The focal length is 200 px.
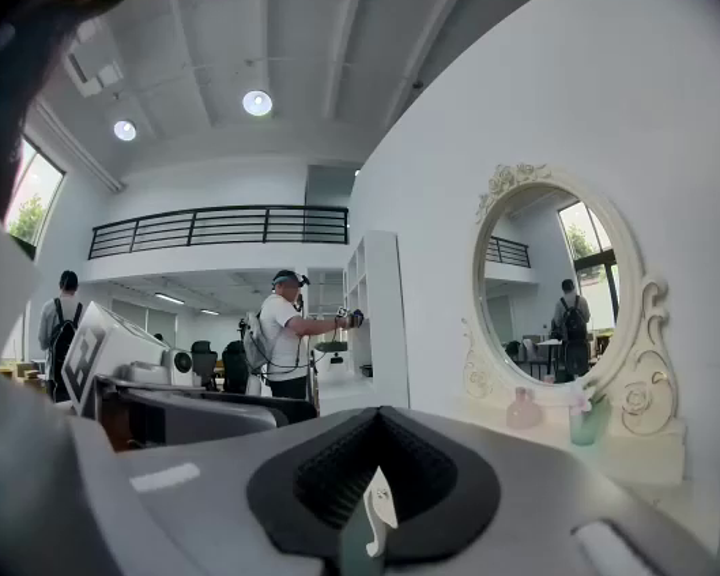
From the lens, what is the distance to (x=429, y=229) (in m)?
1.024

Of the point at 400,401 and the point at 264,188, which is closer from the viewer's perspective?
the point at 400,401

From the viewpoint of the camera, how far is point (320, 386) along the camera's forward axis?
1.513 metres

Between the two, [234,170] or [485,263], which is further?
[234,170]

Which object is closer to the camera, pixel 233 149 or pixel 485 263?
pixel 485 263

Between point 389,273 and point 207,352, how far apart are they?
2.607 m

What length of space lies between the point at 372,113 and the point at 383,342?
17.819 feet

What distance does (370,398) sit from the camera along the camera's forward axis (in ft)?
4.013

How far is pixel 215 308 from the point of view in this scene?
5.223 metres

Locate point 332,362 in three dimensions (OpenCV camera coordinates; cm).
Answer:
(-34.9, 92.5, 245.0)

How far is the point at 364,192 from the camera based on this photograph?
2724mm

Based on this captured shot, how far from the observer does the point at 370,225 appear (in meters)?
2.325

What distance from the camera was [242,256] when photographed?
11.287ft

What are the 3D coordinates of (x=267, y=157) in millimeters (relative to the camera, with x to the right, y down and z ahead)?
(-2054, -2866, 4001)

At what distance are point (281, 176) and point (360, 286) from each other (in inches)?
150.18

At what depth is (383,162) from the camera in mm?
1867

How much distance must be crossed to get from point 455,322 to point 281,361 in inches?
50.15

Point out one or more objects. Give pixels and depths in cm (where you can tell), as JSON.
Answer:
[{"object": "bottle", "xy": [524, 410], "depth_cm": 37.3}, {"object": "cup", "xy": [583, 424]}]
